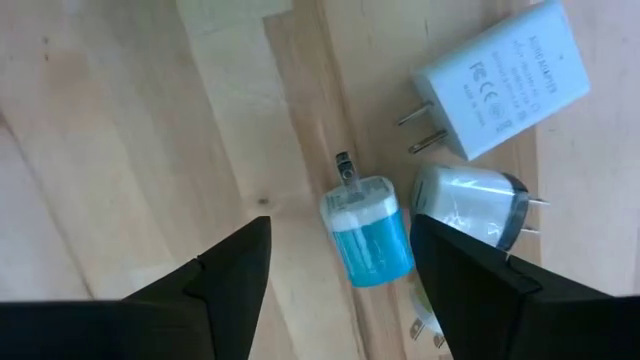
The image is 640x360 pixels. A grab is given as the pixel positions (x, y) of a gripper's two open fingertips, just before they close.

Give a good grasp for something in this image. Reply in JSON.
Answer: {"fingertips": [[311, 227], [411, 210]]}

